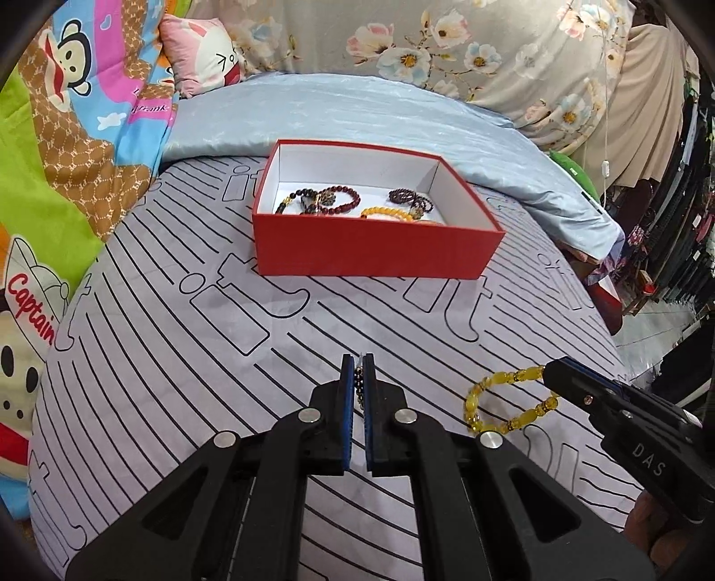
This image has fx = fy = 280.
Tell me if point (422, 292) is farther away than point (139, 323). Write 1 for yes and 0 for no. 1
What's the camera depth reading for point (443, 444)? 0.06m
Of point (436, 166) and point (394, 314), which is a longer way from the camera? Point (436, 166)
